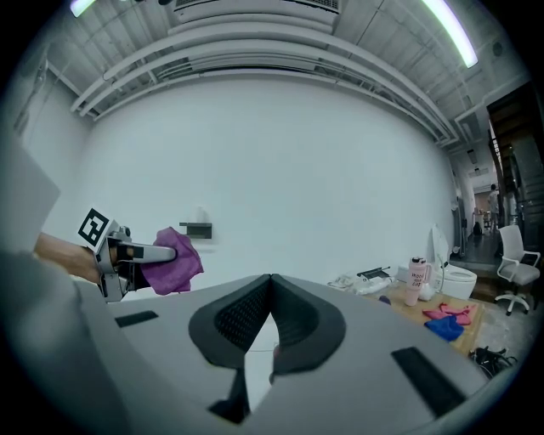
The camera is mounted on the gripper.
Looking through the camera, the surface at (181,283) is about 19.8 cm away.
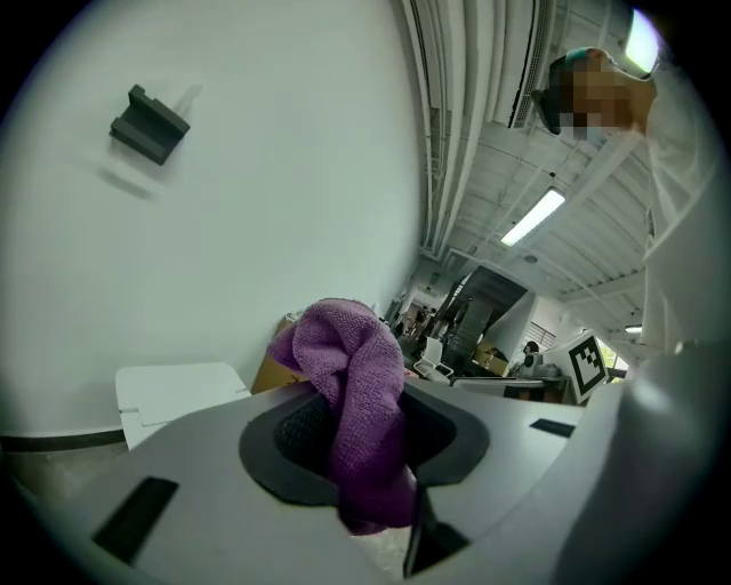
Looking through the camera, the surface at (436,202) is about 208.2 cm away.
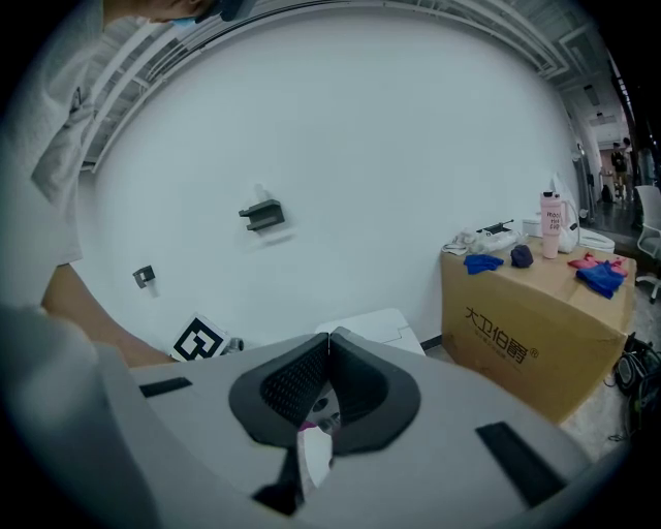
Looking through the camera, the surface at (214,232) is about 69.4 cm away.
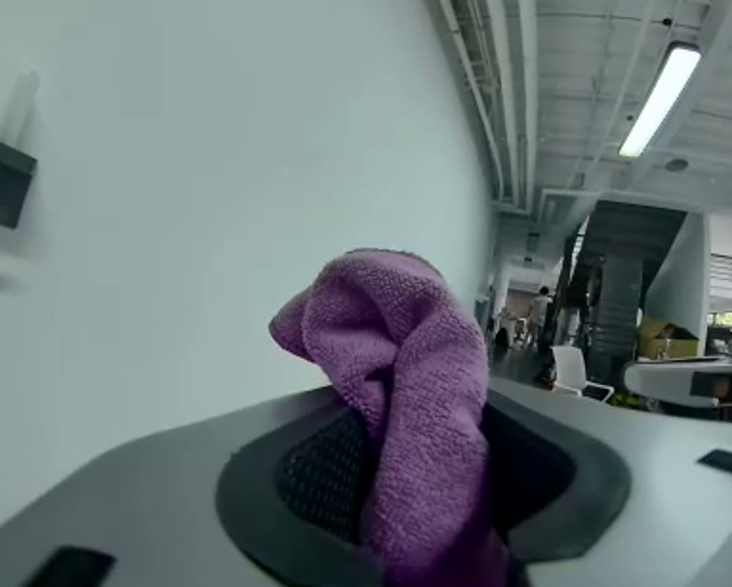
Looking through the camera, the surface at (549,92) is about 158.8 cm away.
